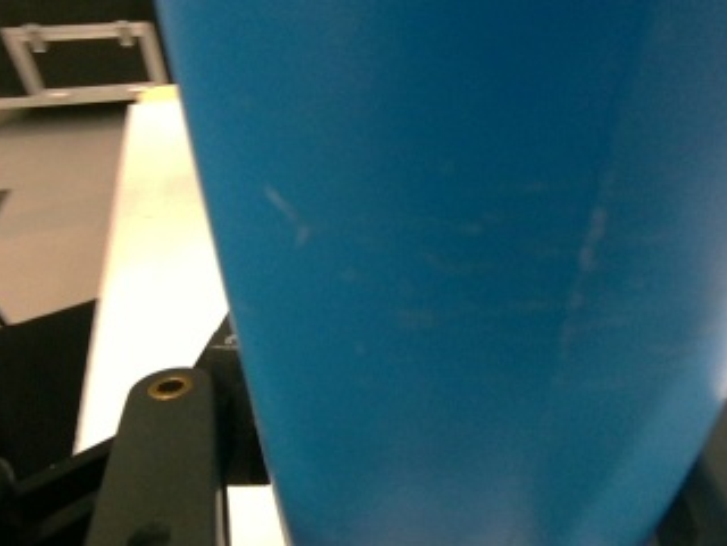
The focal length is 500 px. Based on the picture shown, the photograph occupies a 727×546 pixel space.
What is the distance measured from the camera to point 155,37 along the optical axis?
61.57 inches

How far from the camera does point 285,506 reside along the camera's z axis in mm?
68

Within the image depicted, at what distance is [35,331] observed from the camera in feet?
1.273

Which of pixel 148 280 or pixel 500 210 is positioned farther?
pixel 148 280

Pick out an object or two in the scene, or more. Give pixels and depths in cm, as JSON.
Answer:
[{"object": "bottle", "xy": [471, 262], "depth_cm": 4.0}]

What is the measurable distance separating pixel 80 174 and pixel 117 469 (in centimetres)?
180.8

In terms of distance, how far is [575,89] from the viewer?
0.107 ft

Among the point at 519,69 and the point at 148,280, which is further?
the point at 148,280

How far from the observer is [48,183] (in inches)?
60.93

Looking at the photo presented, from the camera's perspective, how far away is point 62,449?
0.325 m

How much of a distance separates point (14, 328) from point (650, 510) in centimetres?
45.7

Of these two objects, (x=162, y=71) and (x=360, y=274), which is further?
(x=162, y=71)

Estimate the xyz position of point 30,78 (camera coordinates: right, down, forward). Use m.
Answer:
(-1.098, -0.641, 1.608)

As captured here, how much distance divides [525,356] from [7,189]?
1.878m

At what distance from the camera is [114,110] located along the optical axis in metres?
1.929

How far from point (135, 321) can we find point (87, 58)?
1.696 meters

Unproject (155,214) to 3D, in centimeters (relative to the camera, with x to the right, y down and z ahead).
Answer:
(-13.9, -3.9, 32.9)

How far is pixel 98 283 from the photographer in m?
1.224
